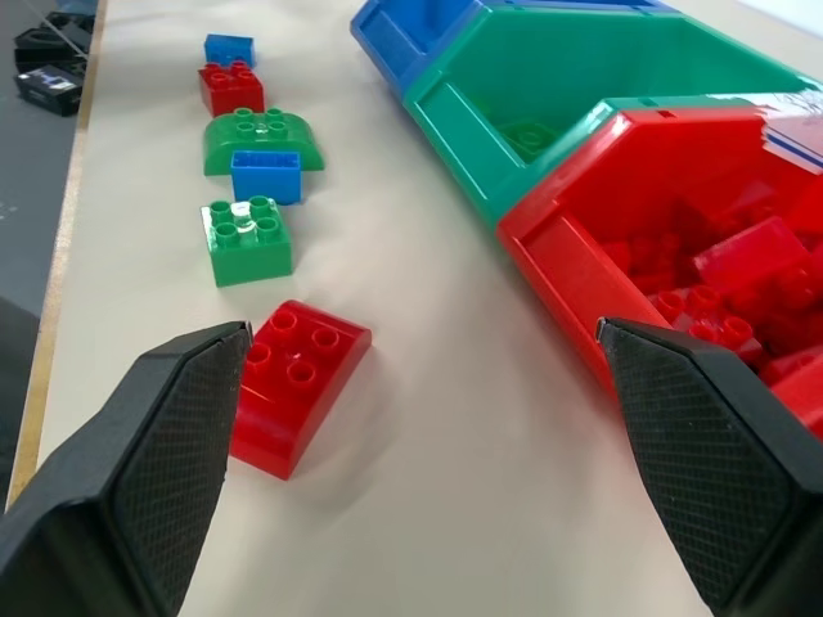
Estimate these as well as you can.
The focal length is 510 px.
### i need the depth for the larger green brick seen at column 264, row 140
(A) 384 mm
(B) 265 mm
(B) 265 mm

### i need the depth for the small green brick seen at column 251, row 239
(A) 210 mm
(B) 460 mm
(A) 210 mm

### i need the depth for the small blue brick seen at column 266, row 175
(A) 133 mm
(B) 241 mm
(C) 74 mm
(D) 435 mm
(B) 241 mm

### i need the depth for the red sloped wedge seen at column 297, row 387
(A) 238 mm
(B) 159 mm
(B) 159 mm

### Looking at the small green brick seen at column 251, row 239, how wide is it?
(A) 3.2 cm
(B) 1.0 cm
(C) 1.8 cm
(A) 3.2 cm

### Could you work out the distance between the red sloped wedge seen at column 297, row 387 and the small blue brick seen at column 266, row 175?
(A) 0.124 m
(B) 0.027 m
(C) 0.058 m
(A) 0.124 m

